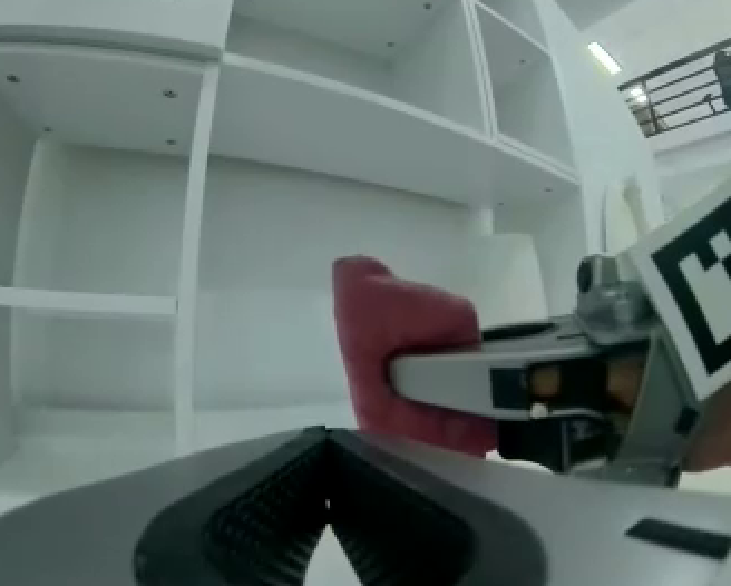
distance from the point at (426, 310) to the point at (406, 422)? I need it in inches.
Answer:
roughly 2.4 inches
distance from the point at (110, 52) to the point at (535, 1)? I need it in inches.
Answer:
roughly 37.6 inches
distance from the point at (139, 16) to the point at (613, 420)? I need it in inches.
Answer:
roughly 18.5 inches
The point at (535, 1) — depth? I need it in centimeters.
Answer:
Approximately 63.9 centimeters.
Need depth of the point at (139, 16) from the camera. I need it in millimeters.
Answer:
I'd say 219 millimeters.
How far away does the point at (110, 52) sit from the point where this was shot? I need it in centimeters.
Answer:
It's 22.1 centimeters away.
